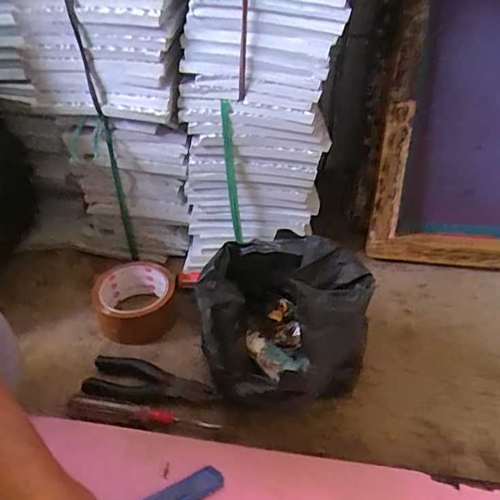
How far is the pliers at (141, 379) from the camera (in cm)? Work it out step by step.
Edge pixels: (84, 379), (217, 397)
Physical span across the view: about 14.6 cm
Apparent span = sqrt((217 - 84)^2 + (397 - 379)^2) = 134 px
Focal length: about 470 px
Depth = focal length * physical span / apparent span = 470 * 14.6 / 134 = 51.2 cm
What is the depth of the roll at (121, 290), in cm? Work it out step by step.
Edge pixels: (133, 261), (133, 345)
Physical span across the view: about 10.2 cm
Apparent span = 345 - 261 = 84 px
Depth = focal length * physical span / apparent span = 470 * 10.2 / 84 = 57.1 cm
